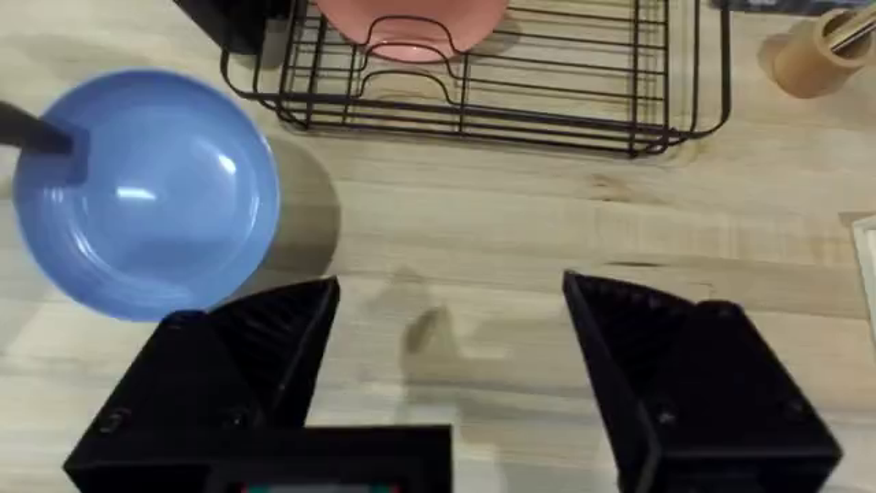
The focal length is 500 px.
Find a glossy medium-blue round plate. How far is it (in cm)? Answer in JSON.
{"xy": [147, 210], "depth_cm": 36.7}
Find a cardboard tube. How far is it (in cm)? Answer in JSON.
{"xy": [810, 70], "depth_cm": 45.9}
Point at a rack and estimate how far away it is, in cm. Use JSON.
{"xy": [582, 77], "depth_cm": 49.7}
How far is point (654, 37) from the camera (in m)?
0.51
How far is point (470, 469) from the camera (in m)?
0.42
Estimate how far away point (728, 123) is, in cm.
48.7
